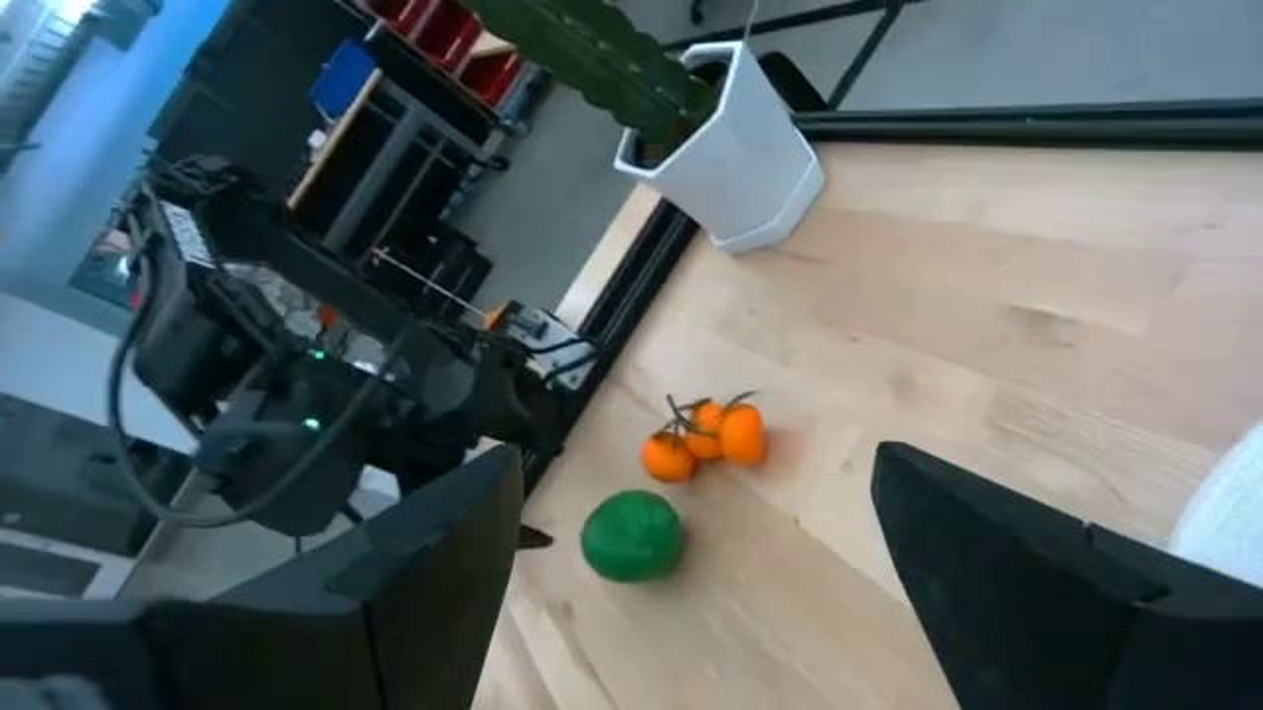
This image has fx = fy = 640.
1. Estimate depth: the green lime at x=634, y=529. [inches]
18.1 in
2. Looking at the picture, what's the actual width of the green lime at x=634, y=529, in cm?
7.9 cm
